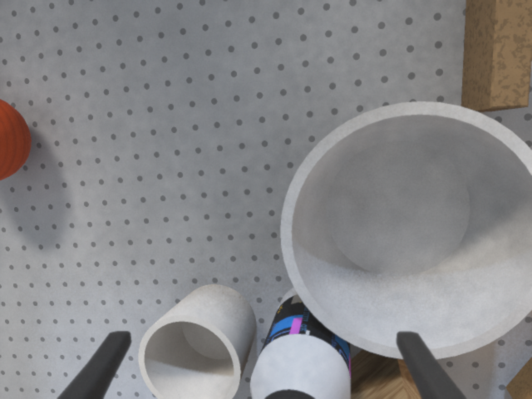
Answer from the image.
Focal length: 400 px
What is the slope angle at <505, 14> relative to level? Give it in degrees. 0°
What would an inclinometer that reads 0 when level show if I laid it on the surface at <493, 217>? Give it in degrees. 72°
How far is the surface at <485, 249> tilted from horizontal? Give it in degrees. 72°
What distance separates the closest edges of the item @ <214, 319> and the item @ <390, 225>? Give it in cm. 5 cm
